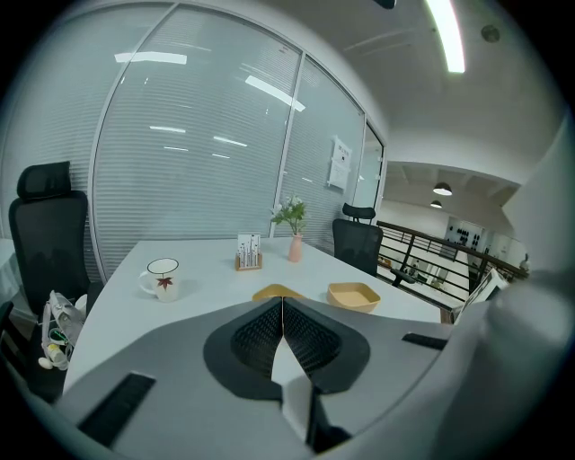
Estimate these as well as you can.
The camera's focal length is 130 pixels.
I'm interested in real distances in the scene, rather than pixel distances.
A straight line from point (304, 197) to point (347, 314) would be 105cm long.
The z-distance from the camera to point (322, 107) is 92cm.
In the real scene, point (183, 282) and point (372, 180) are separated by 248cm, point to point.
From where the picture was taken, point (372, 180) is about 186cm away.
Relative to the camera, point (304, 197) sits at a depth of 107cm.
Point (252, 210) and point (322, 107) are 110cm apart.
